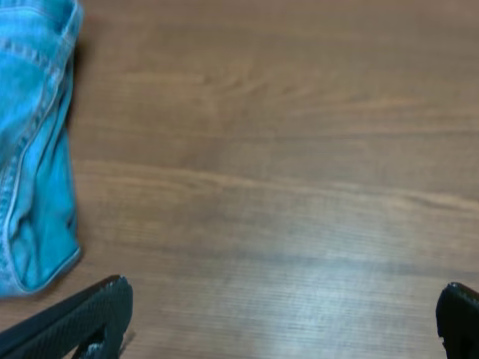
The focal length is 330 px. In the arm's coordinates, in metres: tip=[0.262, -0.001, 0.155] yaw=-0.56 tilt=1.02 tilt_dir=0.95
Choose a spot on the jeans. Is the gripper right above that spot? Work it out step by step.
Jeans: pixel (23, 248)
Spot straight below the gripper: (261, 345)
Offset right in the picture ≈ -0.165 m
Offset up in the picture ≈ 0.052 m
Picture right, in the arm's axes = (cos(yaw), sin(yaw)) = (cos(-0.56), sin(-0.56)) = (0.847, -0.531)
Picture up, in the arm's axes = (-sin(yaw), cos(yaw)) = (0.531, 0.847)
Move = offset right × picture right + offset up × picture up = -0.165 × (0.847, -0.531) + 0.052 × (0.531, 0.847) = (-0.112, 0.132) m
Goal = tip + move = (0.262, -0.001) + (-0.112, 0.132) = (0.150, 0.131) m
Distance to move = √((-0.112)² + 0.132²) = 0.173 m
Lined up (within 0.02 m)? 0.173 ≥ 0.02, so no
